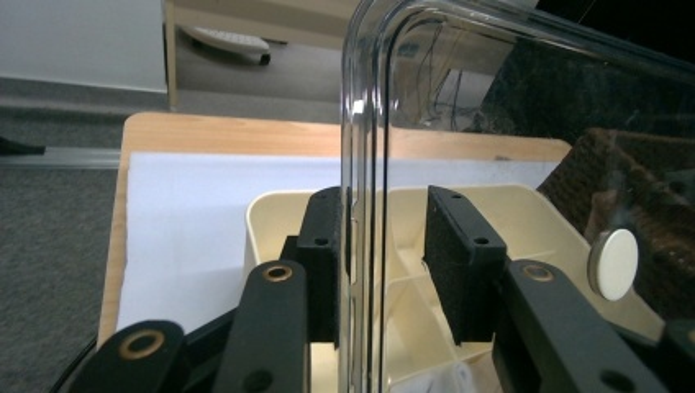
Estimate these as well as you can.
Prompt: what's the real distance the point at (143, 271) to the point at (135, 352)
I need it in inches. No need to be exact. Tell me briefly.
Response: The distance is about 9 inches.

Prompt: What is the depth value of the point at (135, 352) in inches? No need to be exact. Tell me briefly.
Response: Estimated at 2 inches.

Prompt: Not the pixel distance, the real one: how far is the point at (246, 107) from the point at (35, 316) in inches? No need to be exact. Tell me briefly.
Response: That's roughly 39 inches.

Prompt: In the actual world, the point at (104, 33) is how far from the point at (204, 113) in inches? No need to be exact. Tell me briefly.
Response: Looks like 15 inches.

Prompt: From the camera, how far is the point at (35, 316) in inches? No need to be exact. Tell me briefly.
Response: It's roughly 30 inches from the lens.

